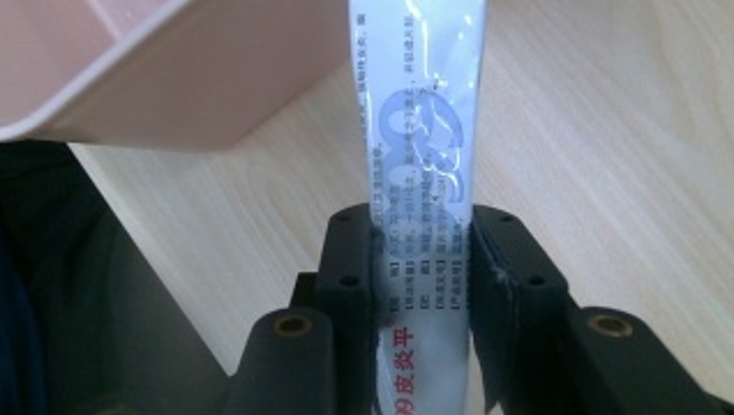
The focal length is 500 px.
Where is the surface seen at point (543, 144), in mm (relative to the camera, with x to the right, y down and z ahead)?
(80, -29, 226)

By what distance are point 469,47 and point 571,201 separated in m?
0.162

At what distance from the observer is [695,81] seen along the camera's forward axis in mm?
216

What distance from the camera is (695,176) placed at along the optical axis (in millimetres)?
218

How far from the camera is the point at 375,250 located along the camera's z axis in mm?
94

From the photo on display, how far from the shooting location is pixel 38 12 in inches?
8.04

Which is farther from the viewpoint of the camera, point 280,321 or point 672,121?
point 672,121

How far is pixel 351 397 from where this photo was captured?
78mm

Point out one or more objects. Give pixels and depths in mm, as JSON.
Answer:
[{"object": "tube", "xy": [423, 148], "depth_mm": 89}]

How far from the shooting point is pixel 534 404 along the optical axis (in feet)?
0.253

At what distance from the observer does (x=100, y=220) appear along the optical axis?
31.5 cm

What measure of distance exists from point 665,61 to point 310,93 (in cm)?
15.9

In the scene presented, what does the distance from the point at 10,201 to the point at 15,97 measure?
204 millimetres

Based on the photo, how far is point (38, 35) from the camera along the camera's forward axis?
0.191 meters

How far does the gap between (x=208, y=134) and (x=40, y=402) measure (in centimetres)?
23.0

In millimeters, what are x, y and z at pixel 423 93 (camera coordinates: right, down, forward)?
(10, -20, 87)

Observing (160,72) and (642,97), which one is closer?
(160,72)
